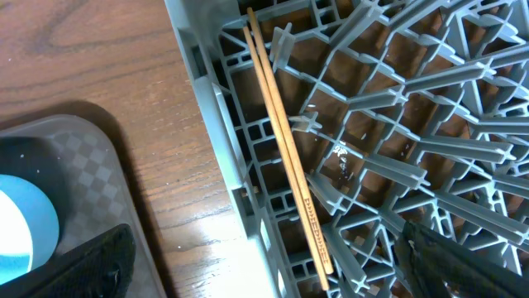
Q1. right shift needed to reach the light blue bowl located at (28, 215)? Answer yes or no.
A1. no

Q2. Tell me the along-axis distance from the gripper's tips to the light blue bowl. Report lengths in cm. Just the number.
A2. 10

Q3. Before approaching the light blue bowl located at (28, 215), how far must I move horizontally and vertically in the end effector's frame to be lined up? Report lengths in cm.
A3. left by 19, down by 7

